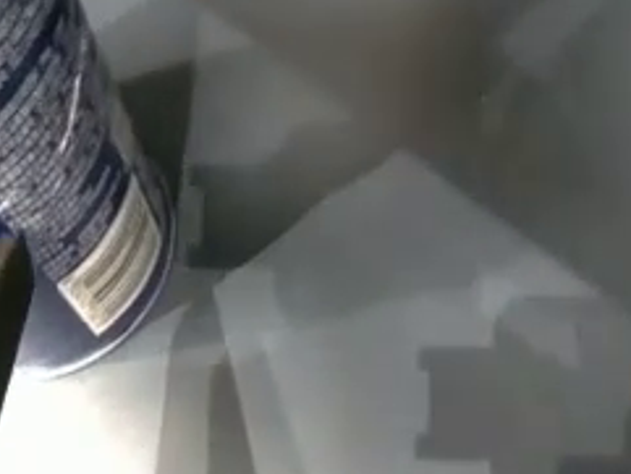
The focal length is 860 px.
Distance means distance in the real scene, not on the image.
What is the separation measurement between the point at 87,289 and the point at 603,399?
11.7 cm

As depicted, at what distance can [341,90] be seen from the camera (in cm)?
22.8

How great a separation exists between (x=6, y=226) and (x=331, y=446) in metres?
0.09

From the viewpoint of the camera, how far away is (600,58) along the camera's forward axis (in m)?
0.23

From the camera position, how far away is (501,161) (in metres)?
0.22

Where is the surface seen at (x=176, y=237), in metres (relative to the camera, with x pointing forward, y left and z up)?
(0.207, 0.033, 0.000)

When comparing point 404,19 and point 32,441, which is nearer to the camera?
point 32,441

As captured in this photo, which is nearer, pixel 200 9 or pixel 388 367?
pixel 388 367

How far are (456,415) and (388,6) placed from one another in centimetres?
11.5

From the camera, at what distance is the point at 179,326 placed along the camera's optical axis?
0.655 feet

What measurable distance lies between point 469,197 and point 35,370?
11.2cm

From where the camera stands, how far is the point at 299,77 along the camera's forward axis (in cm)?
23.0

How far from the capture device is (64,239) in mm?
151

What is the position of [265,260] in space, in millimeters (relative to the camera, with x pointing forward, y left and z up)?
(207, 12, -6)

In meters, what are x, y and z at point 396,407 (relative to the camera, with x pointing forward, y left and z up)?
(0.193, -0.018, -0.039)

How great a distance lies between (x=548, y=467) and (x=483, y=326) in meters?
0.04

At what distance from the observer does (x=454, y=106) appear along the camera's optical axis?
8.94 inches

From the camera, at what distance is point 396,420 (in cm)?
19.1

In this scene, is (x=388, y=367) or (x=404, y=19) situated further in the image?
(x=404, y=19)

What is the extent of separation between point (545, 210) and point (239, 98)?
0.274 ft

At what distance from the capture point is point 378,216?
21.3 centimetres
